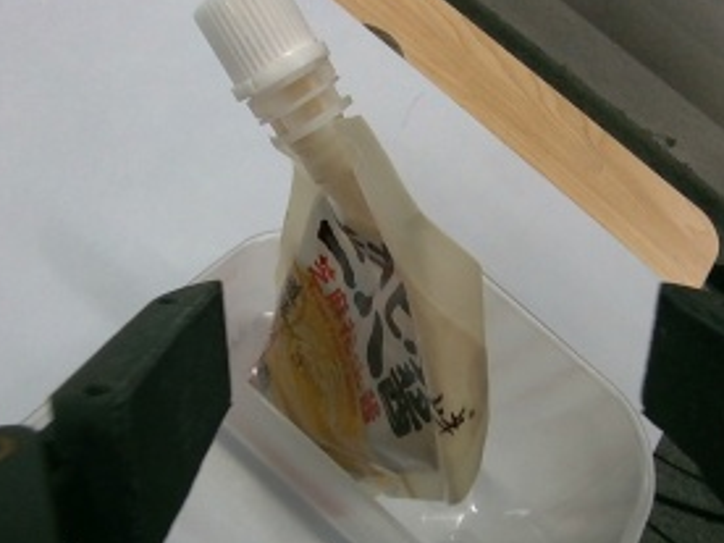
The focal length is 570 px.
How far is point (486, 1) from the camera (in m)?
1.340
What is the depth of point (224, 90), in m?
0.284
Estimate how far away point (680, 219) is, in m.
0.363
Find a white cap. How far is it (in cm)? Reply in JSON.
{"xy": [266, 45], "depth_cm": 9.5}
